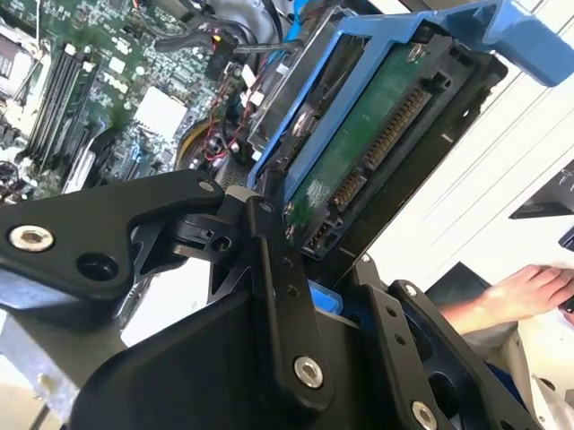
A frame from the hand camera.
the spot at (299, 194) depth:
13 cm
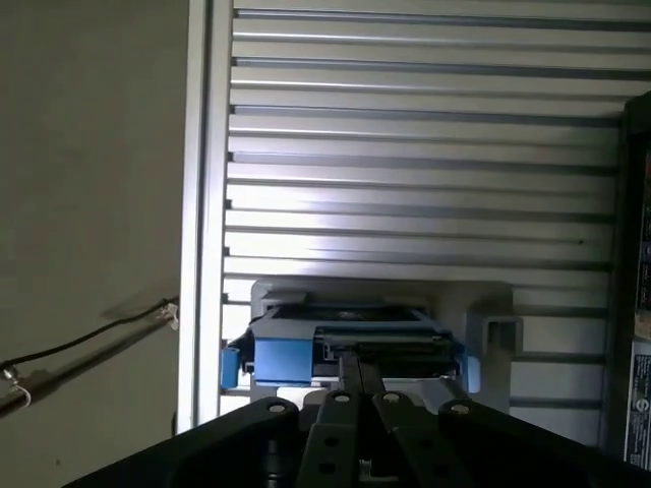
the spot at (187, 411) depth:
34 cm
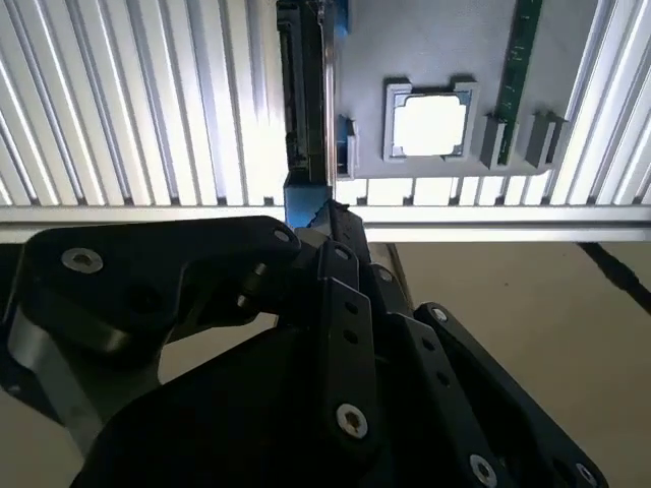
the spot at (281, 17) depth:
13 cm
